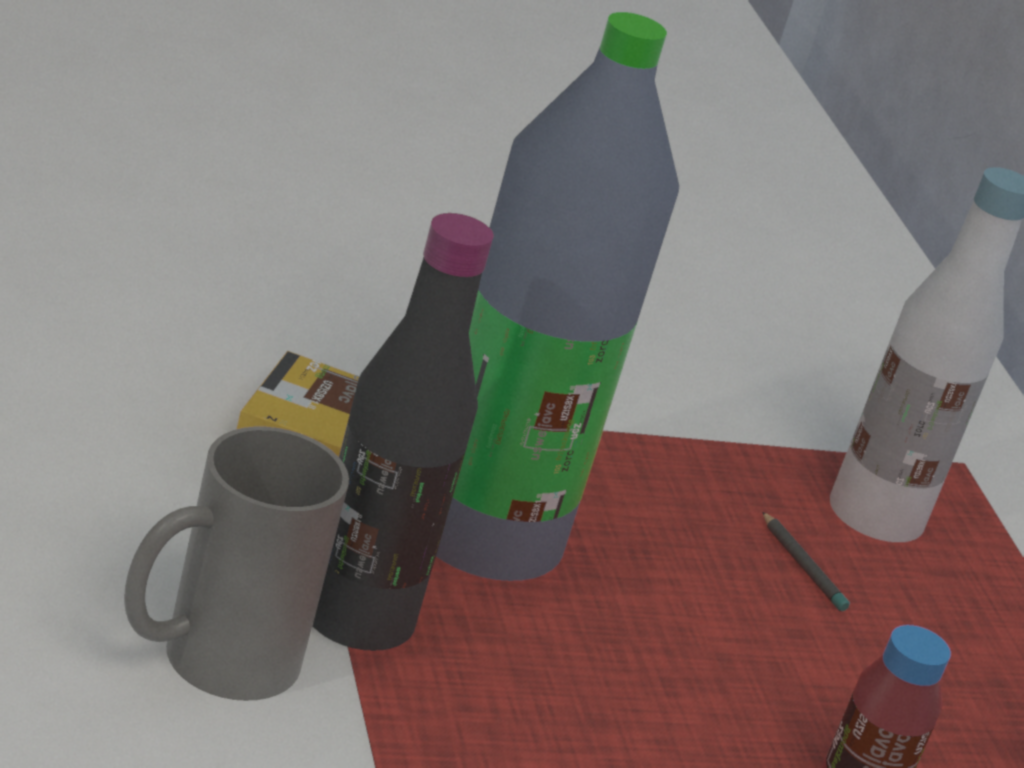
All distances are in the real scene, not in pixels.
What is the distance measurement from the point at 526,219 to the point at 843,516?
345 mm

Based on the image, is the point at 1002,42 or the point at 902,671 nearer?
the point at 902,671

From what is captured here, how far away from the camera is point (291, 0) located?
185.7 centimetres

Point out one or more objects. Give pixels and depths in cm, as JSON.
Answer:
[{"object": "mug", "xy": [246, 563], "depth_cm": 108.7}]

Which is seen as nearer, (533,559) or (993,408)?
(533,559)

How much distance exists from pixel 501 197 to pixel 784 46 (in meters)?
1.41

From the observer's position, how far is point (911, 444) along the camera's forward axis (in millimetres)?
1357

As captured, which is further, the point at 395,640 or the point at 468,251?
the point at 395,640

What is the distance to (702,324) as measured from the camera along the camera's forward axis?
5.145 ft

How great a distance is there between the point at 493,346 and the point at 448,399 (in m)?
0.09

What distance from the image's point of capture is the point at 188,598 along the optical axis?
3.660 feet

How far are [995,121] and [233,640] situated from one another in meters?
1.24

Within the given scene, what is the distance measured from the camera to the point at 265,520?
107.3 cm

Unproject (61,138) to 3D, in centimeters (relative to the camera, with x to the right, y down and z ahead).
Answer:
(-30.3, -16.5, 156.7)

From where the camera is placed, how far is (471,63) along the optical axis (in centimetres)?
183.9

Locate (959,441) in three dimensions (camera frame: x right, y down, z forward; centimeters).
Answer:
(26.3, 3.4, 137.1)

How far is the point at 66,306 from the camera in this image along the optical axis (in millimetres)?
1391

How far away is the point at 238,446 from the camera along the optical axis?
112.0 centimetres
